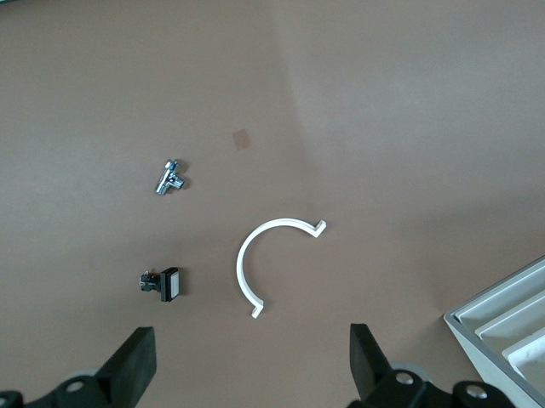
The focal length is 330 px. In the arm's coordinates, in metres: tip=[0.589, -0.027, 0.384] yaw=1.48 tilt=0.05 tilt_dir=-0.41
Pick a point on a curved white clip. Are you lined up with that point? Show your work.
Curved white clip: at (315, 231)
Spot straight below the gripper: (272, 214)
Gap right in the picture: about 0.069 m
Gap up in the picture: about -0.027 m
Picture right, in the arm's axes = (cos(yaw), sin(yaw)) = (cos(1.48), sin(1.48)) = (0.091, 0.996)
Picture up, in the arm's axes = (-sin(yaw), cos(yaw)) = (-0.996, 0.091)
Move = gap right * picture right + gap up * picture up = 0.069 * (0.091, 0.996) + (-0.027) * (-0.996, 0.091) = (0.033, 0.066) m
New position = tip + move = (0.589, -0.027) + (0.033, 0.066) = (0.622, 0.039) m
Distance to move = sqrt(0.033^2 + 0.066^2) = 0.074 m
Lined up (within 0.02 m)? 0.074 >= 0.02, so no
